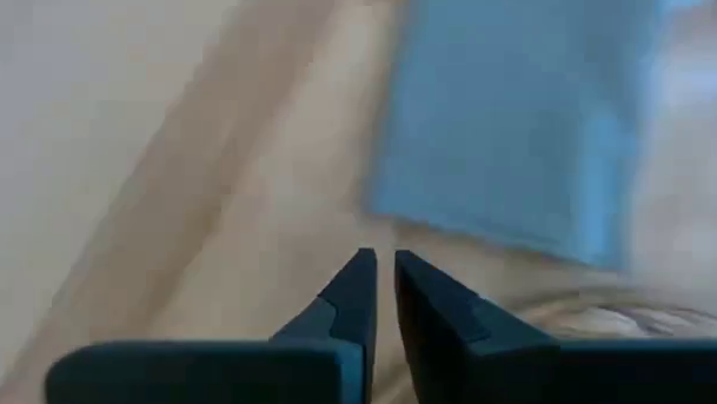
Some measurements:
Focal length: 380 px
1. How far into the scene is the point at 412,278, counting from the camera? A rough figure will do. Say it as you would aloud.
Nine centimetres
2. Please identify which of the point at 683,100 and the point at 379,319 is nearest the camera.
The point at 379,319
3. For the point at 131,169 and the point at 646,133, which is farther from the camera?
The point at 646,133
